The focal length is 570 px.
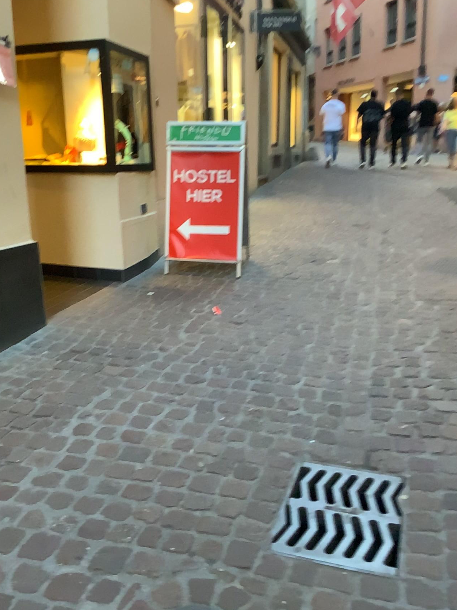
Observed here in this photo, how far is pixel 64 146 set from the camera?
4.41 m

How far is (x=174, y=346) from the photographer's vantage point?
3.08 metres

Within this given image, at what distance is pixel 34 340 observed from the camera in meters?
3.13

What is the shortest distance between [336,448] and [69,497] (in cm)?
97

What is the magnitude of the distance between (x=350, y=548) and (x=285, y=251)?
3.49 metres

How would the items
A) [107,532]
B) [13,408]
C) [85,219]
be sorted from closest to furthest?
[107,532] < [13,408] < [85,219]

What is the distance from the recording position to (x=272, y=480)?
1988mm

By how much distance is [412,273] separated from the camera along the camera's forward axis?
4.21 metres

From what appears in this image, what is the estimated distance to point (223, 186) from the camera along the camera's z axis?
14.5ft

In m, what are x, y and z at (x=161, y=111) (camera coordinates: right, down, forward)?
(-0.55, -1.57, 4.59)

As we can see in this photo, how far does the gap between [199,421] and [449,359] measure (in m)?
1.31

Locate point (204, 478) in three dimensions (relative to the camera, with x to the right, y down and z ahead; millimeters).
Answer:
(-82, 591, 1982)

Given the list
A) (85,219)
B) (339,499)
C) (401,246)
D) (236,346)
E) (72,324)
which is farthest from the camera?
(401,246)

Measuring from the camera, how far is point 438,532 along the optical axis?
1.71 meters

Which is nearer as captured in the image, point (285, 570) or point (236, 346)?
point (285, 570)

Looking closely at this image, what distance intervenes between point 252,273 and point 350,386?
190 cm

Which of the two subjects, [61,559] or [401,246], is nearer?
[61,559]

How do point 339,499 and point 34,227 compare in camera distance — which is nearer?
point 339,499

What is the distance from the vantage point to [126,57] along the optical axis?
13.1ft

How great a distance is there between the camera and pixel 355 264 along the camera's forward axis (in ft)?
14.7

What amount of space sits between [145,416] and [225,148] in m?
2.64

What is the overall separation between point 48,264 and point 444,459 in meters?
3.31

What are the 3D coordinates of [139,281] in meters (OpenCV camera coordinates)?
(-0.66, -0.18, 4.26)
